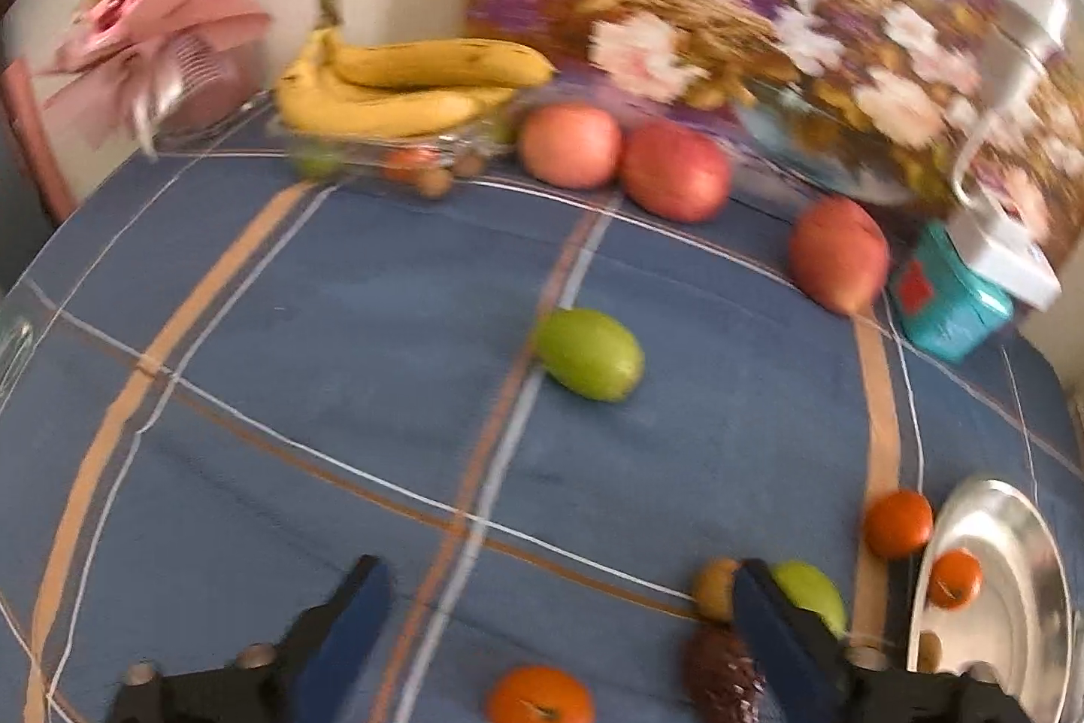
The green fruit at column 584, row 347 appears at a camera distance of 7.8 inches.
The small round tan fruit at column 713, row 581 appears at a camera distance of 6.7 inches.
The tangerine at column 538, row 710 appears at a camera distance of 5.2 inches.
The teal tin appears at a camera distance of 9.5 inches.
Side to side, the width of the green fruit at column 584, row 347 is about 2.0 inches.
